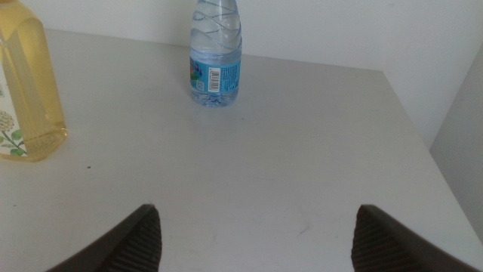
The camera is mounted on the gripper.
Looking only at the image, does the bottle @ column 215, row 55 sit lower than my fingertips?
no
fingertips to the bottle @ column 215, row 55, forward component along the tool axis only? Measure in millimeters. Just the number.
308
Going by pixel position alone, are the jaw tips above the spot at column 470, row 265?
yes
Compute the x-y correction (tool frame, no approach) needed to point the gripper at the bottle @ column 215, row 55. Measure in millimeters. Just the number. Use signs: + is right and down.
(-37, -24)
